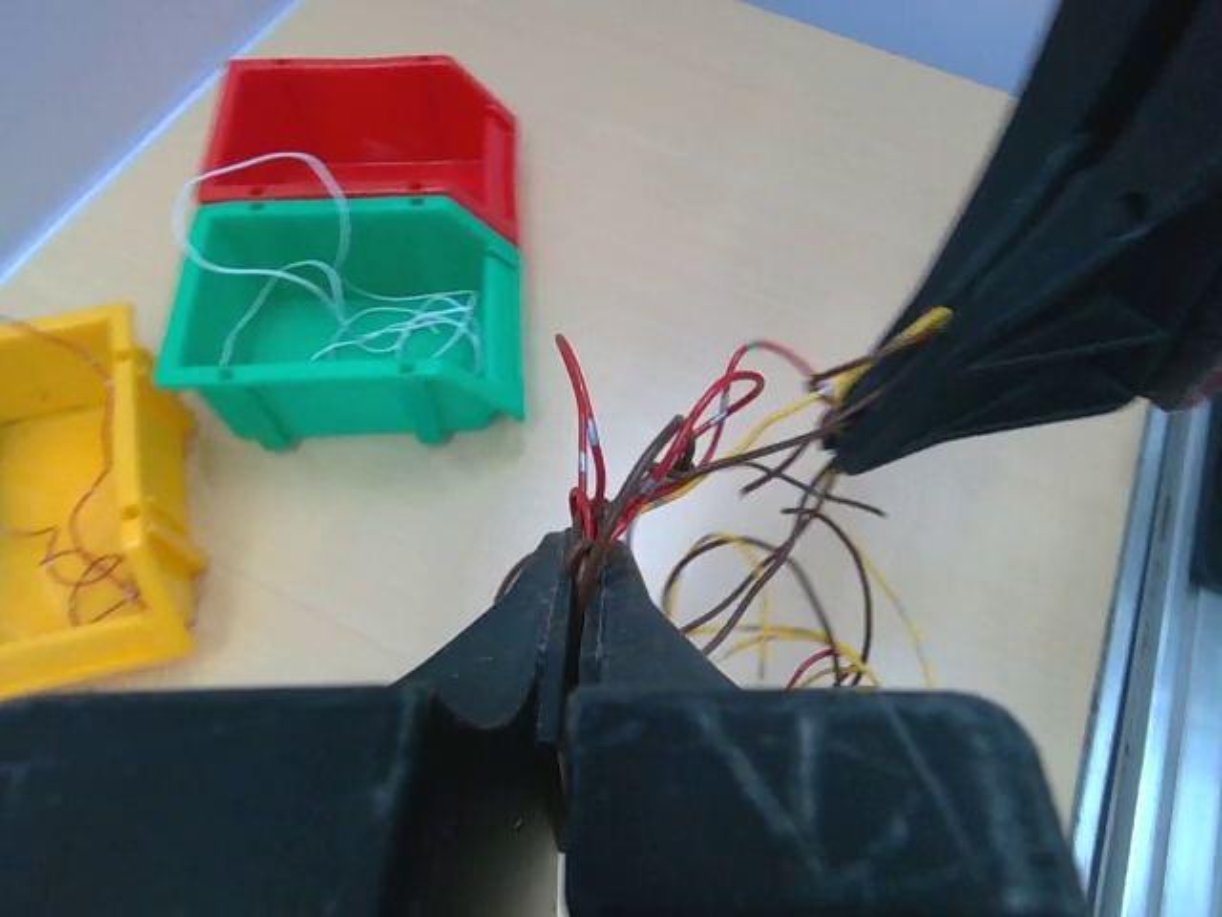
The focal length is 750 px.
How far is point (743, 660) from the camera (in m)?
0.400
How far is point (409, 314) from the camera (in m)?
0.477
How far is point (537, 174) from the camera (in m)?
0.539
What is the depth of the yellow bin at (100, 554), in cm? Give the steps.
Actual size ≈ 18.3 cm
Edge pixels: (103, 308), (103, 675)
Apparent size = 675 - 308 = 367 px
Distance from the camera = focal length · actual size / apparent size = 750 · 18.3 / 367 = 37.4 cm
